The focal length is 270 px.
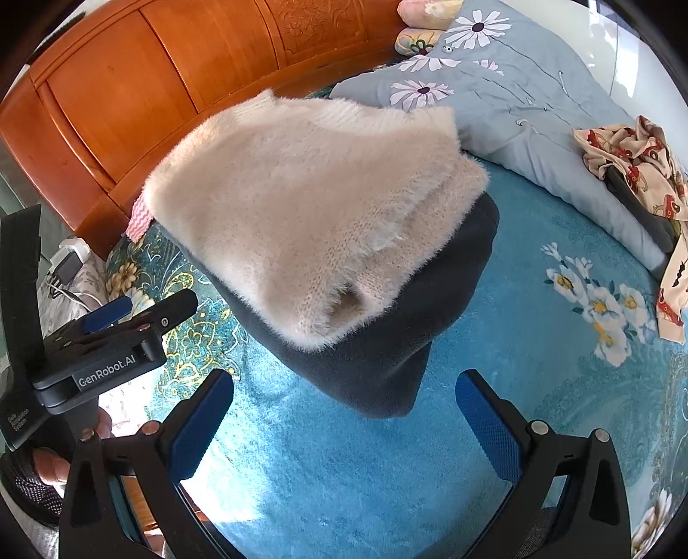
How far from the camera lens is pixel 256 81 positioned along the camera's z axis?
48.5 centimetres

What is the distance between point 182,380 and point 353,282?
276 mm

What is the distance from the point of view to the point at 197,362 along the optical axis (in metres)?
0.29

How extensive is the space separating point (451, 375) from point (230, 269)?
21.1cm

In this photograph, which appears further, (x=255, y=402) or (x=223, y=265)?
(x=255, y=402)

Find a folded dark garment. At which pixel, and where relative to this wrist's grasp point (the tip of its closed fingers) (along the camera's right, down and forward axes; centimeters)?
[387,336], offset (2.7, -1.0, 3.5)

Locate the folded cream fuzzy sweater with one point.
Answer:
(310, 215)

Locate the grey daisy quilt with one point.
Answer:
[516,86]

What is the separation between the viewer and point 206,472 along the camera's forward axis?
22.1 cm

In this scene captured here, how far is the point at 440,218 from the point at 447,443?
19.4cm

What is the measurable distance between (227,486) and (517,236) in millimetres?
456

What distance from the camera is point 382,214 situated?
132mm

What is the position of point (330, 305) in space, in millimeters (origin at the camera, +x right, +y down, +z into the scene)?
(-6, 5, 127)

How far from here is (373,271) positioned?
13.9 cm

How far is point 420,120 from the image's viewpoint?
174mm

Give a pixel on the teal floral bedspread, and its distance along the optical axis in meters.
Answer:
(344,473), 0.206 meters

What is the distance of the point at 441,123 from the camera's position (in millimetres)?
164

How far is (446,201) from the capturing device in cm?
15.2

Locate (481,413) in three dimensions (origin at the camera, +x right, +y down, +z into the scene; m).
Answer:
(0.051, 0.044, 0.081)

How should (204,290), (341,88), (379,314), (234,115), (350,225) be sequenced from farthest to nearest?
(341,88) → (204,290) → (234,115) → (379,314) → (350,225)

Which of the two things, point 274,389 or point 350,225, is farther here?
point 274,389
